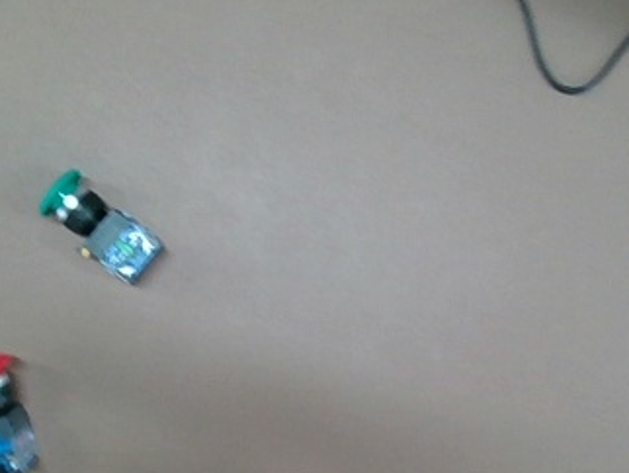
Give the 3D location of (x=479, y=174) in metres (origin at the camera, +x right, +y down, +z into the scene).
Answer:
(0.115, -0.041, 0.538)

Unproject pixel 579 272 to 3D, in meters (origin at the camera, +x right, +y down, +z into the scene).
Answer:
(0.187, 0.027, 0.538)

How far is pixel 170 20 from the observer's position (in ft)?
1.740

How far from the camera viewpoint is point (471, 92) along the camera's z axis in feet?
1.773

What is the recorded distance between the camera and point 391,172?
0.534 m

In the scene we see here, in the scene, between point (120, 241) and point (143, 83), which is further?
point (143, 83)

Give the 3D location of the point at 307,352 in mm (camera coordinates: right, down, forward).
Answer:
(-5, 82, 523)

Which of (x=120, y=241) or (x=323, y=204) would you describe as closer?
(x=120, y=241)

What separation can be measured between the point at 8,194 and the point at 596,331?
421 millimetres

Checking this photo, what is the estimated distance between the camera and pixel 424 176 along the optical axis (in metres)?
0.535

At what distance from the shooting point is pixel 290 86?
533mm

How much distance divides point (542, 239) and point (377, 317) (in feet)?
0.422

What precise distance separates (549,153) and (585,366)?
6.02 inches

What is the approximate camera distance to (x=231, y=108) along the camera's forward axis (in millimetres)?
530

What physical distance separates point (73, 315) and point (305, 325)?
6.30 inches

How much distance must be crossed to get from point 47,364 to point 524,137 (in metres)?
0.366

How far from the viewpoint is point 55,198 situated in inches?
19.32

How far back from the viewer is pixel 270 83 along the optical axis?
1.746ft

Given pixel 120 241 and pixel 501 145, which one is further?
pixel 501 145

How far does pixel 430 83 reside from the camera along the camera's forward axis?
0.539 meters

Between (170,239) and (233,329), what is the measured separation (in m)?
0.075
